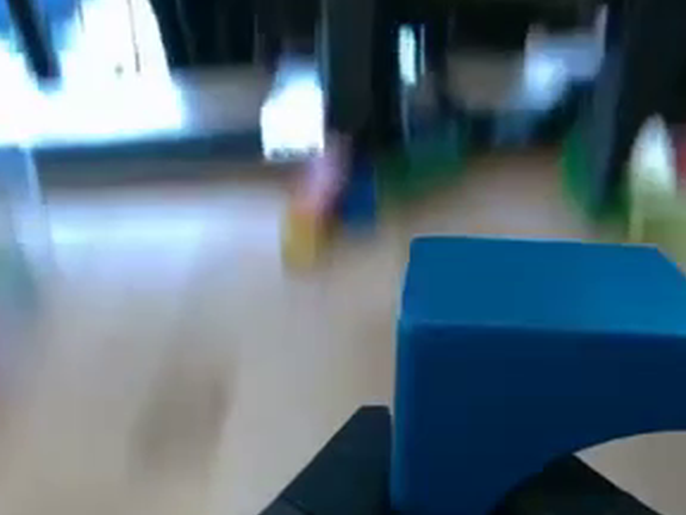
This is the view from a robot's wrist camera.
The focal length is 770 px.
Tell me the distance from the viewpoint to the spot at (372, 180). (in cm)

57.5

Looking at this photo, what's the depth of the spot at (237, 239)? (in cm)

55.6

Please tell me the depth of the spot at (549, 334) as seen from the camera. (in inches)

2.8

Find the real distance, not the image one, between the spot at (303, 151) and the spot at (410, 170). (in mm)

91

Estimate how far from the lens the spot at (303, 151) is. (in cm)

62.3

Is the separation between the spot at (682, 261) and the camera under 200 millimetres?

no

